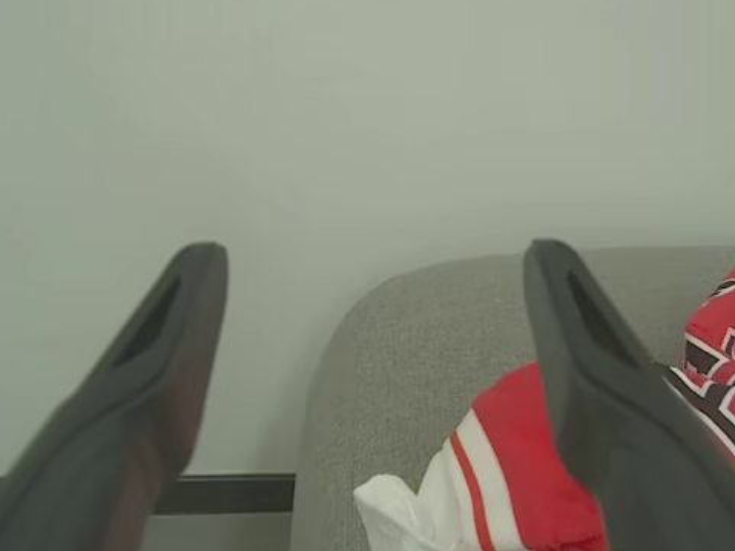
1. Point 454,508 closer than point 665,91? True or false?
true
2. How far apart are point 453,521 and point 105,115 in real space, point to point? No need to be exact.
about 35cm
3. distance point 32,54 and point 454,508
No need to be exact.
about 37cm
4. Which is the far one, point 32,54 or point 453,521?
point 32,54
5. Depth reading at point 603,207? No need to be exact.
about 50cm
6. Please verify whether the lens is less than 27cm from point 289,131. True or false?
false
